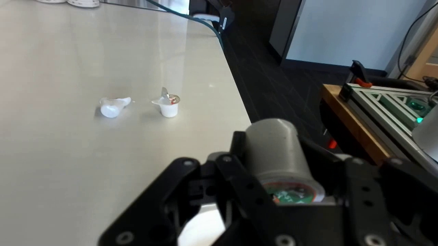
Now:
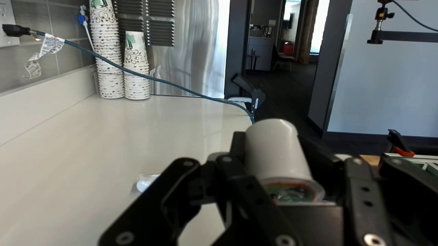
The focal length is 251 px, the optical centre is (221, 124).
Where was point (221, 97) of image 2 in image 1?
[186, 12]
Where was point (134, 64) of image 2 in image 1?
out of view
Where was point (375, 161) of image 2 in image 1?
[337, 90]
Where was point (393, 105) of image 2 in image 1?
[349, 36]
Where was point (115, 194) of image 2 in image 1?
[74, 120]
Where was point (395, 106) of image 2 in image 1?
[351, 37]
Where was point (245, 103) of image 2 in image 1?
[213, 22]
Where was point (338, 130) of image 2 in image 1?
[296, 58]
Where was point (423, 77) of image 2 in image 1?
[382, 9]
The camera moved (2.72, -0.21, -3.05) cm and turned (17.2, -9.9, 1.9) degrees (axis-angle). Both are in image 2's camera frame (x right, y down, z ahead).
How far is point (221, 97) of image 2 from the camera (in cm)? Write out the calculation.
Match in image 1: (186, 12)
Lens distortion: small
Without the rotation = (186, 12) rotated by (-17.2, 9.9, -1.9) degrees = (229, 95)
Parallax in x = 229 - 221 = 8 px, too small to triangulate
Depth by eye ≈ 104.3 cm
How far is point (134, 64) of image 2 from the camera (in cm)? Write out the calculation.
Match in image 1: out of view, so can't triangulate
Depth by eye ≈ 90.6 cm
